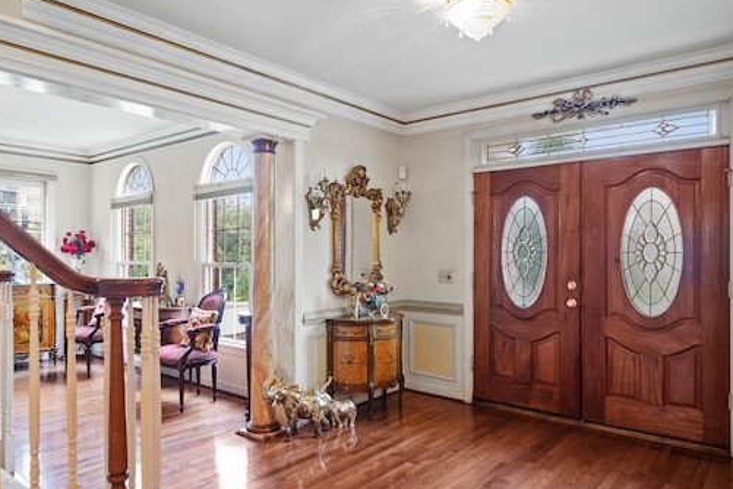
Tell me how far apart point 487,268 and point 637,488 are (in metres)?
2.09

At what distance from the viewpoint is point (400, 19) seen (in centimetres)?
310

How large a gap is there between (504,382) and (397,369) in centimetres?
96

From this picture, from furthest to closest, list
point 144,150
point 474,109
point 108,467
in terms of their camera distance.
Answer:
point 144,150 → point 474,109 → point 108,467

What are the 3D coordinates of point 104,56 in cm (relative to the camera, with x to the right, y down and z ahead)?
(-148, -106, 285)

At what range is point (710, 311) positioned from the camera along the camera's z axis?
3722 millimetres

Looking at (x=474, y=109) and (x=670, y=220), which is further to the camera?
(x=474, y=109)

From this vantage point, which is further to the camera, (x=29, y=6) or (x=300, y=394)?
(x=300, y=394)

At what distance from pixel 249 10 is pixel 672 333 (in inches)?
143

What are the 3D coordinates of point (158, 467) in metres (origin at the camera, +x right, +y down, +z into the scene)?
(-0.73, 0.78, 1.74)

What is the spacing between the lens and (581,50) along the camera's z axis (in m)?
3.64

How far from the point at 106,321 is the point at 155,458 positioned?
0.52 meters

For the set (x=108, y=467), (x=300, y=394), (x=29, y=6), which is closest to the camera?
(x=108, y=467)

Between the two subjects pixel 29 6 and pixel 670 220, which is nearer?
pixel 29 6

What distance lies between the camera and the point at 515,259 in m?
4.58

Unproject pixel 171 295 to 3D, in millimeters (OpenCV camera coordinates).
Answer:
(-2225, 578, 5746)

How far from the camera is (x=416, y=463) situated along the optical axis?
11.1ft

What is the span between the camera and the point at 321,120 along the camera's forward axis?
14.2 feet

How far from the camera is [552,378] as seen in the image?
4.37m

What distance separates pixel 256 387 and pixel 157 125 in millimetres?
3350

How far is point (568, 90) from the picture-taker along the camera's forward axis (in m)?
4.27

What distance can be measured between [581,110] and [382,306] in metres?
2.28

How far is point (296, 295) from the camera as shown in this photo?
406cm
